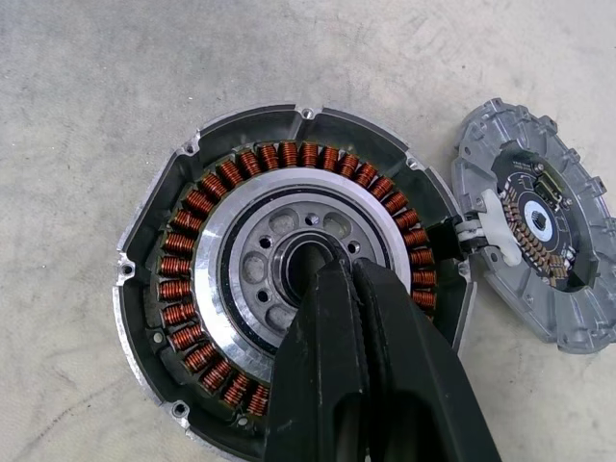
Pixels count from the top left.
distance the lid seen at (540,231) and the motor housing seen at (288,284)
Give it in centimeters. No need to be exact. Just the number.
8
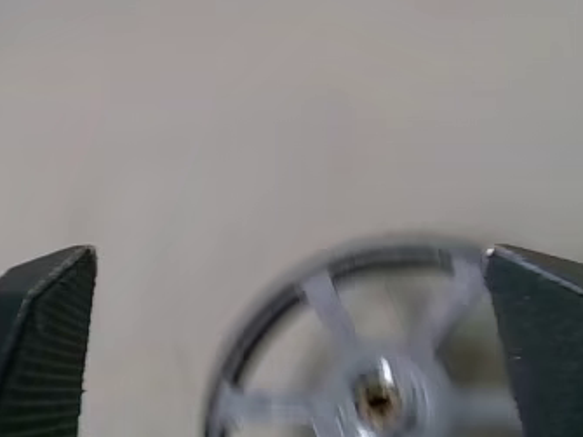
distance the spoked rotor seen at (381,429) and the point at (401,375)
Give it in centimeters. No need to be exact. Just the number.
1
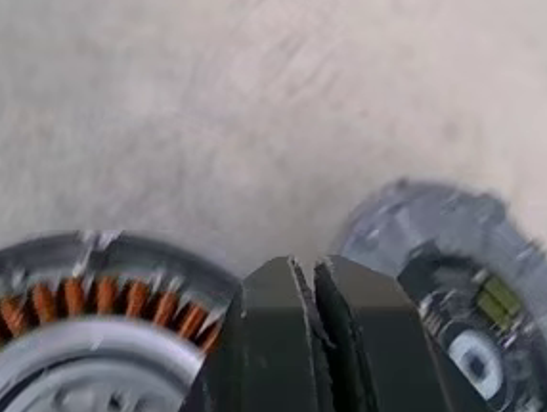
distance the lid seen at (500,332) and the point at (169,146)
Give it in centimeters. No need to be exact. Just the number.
8
